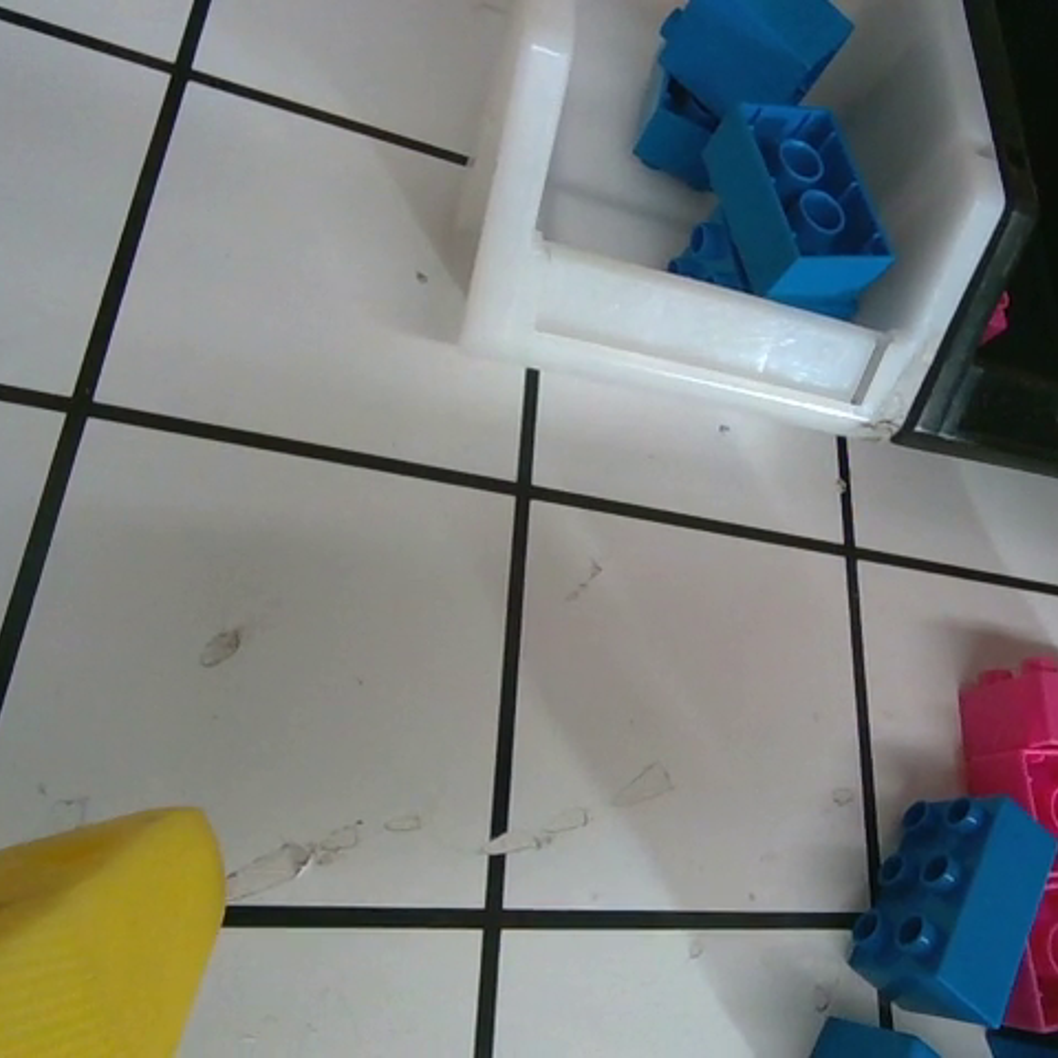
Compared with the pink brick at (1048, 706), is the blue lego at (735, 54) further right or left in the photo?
left
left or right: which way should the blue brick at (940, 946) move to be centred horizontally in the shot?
left
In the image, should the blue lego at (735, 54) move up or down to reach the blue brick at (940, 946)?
down
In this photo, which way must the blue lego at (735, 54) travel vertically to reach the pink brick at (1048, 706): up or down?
down
